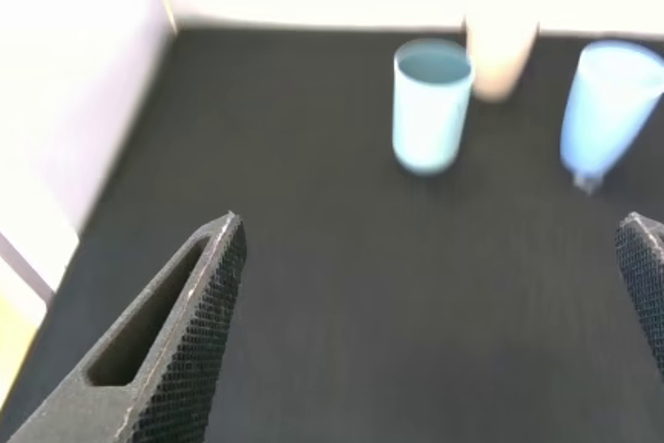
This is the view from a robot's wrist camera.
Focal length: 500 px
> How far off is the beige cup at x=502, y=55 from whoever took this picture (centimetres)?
53.2 cm
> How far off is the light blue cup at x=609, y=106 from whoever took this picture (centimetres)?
42.5 cm
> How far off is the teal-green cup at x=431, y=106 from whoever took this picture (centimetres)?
43.6 cm
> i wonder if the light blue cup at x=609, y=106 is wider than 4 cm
Yes
